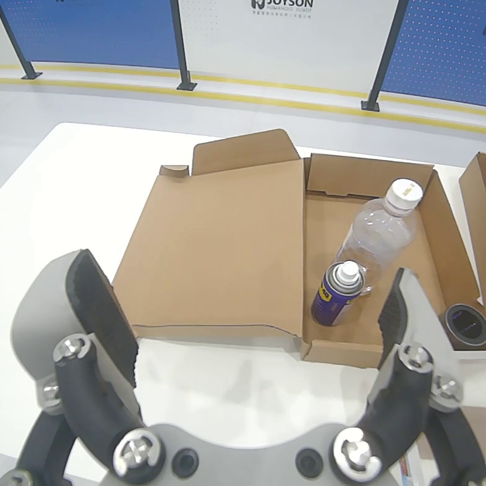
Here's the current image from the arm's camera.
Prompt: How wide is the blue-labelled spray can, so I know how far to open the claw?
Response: 1.5 inches

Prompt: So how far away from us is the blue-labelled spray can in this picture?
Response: 12.5 inches

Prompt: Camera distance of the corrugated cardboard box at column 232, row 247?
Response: 16.6 inches

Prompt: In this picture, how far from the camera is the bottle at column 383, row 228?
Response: 12.4 inches

